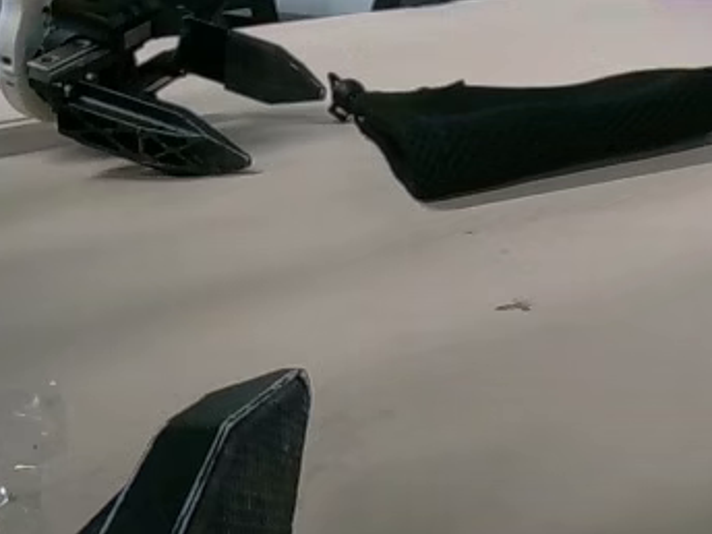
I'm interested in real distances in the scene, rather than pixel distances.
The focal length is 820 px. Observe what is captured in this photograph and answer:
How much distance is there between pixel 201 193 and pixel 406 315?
0.444ft

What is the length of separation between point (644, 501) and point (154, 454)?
0.092 metres

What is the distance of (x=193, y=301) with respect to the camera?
0.768 feet

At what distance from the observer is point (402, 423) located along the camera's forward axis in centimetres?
16.7

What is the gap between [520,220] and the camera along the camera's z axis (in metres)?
0.261

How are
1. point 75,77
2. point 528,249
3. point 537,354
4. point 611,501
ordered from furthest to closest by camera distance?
1. point 75,77
2. point 528,249
3. point 537,354
4. point 611,501

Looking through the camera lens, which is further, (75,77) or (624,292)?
(75,77)

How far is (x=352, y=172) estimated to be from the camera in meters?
0.323

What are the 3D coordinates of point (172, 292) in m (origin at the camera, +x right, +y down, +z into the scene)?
(-0.052, 0.008, 0.242)

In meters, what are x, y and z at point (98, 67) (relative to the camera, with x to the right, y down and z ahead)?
(-0.105, -0.082, 0.357)

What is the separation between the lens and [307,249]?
0.258m

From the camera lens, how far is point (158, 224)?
294 mm

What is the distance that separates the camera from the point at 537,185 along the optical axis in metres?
0.290

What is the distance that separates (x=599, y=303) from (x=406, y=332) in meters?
0.050

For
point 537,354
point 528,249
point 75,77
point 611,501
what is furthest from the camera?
point 75,77

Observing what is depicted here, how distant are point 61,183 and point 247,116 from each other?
10.3 centimetres

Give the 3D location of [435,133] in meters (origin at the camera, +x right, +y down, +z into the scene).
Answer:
(0.028, -0.046, 0.285)

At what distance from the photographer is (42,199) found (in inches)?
13.06

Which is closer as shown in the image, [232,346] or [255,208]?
[232,346]

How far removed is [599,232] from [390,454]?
0.122 meters

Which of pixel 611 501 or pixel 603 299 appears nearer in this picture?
pixel 611 501

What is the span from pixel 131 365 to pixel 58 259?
0.268 feet

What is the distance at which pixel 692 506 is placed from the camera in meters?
0.131
